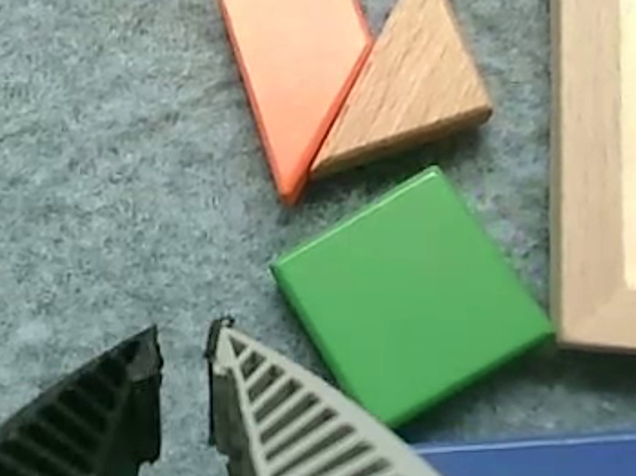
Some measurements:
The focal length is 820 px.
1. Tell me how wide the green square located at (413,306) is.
3.5 centimetres
